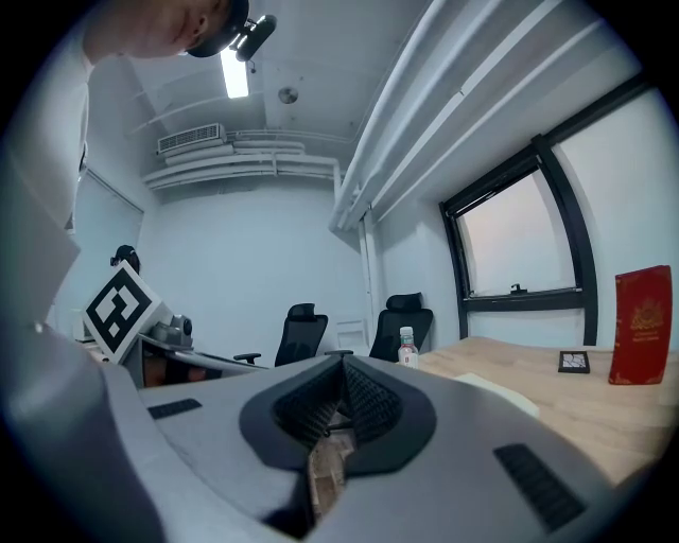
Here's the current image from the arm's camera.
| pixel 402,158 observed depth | 3.2ft |
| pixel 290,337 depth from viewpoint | 4.7ft |
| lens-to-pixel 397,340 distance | 3.8ft |
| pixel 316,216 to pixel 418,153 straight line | 5.1ft |
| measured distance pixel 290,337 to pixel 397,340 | 3.2ft |
